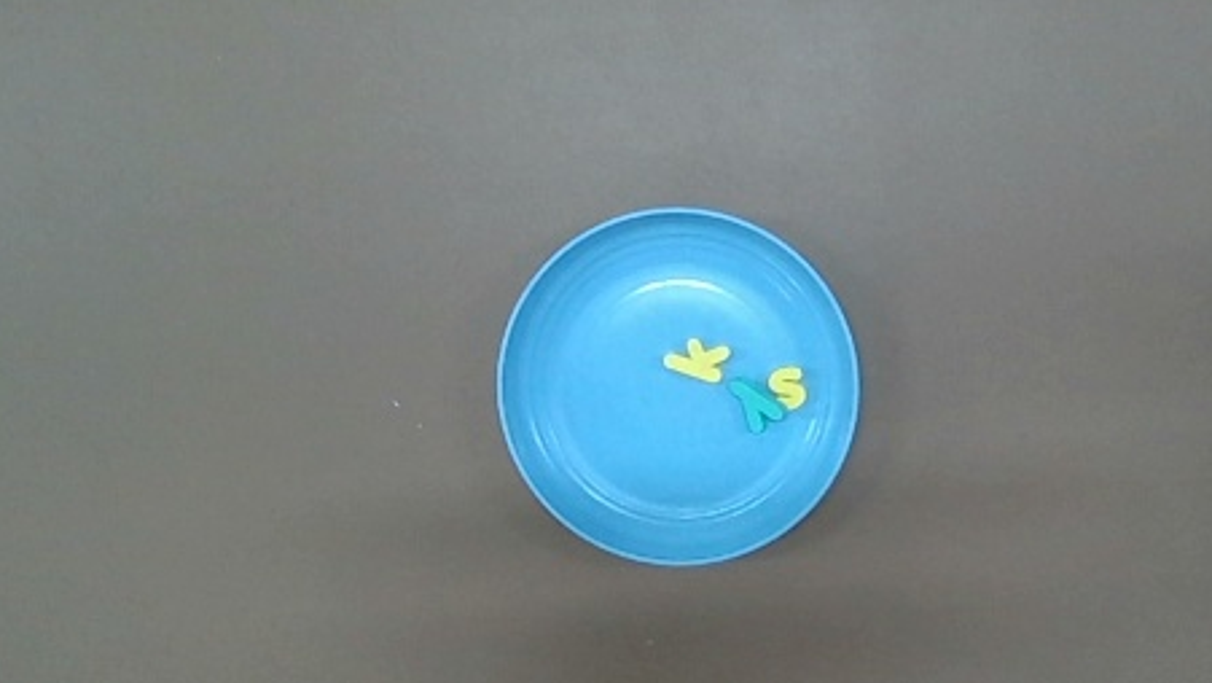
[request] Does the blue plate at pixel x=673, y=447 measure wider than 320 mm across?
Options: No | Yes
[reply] No
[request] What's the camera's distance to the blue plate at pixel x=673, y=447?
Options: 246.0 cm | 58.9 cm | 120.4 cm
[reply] 58.9 cm
